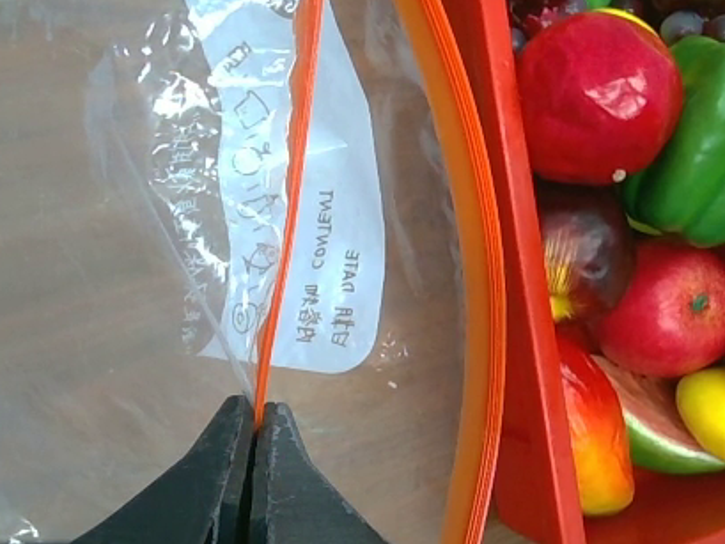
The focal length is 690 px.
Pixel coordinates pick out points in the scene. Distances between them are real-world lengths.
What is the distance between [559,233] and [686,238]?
64 millimetres

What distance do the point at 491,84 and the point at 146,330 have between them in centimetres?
19.3

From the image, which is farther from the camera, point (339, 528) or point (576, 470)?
point (576, 470)

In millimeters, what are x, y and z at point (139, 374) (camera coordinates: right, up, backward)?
(-105, -48, -314)

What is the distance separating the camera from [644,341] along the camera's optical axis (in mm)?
370

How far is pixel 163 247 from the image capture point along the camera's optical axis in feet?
1.056

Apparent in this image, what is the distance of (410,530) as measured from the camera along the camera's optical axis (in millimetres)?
370

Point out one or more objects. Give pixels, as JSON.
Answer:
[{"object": "zipper", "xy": [295, 137]}]

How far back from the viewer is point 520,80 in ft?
1.042

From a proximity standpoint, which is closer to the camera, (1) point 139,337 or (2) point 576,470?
(1) point 139,337

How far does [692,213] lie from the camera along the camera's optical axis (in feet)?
1.090

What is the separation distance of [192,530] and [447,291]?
0.317 m

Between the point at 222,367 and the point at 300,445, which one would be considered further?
the point at 222,367

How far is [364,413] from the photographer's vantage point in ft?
1.189

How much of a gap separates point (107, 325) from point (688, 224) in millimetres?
275

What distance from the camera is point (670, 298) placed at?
0.364 m

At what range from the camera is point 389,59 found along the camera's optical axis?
0.378 m

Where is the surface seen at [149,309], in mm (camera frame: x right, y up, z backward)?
(-101, -18, -318)
